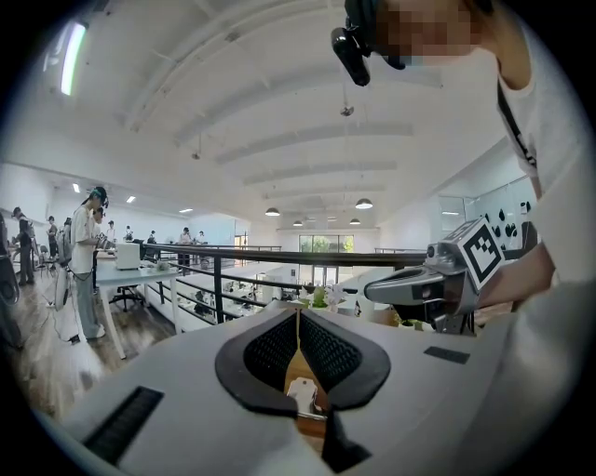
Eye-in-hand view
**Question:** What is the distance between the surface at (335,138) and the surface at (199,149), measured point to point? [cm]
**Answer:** 345.7 cm

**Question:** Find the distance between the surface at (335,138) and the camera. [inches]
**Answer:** 117.5 in

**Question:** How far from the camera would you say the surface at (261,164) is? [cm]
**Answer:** 409.5 cm

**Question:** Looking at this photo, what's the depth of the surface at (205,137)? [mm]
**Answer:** 2640 mm

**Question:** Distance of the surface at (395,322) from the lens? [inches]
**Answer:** 17.9 in

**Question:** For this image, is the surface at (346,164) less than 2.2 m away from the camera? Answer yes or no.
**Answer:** No

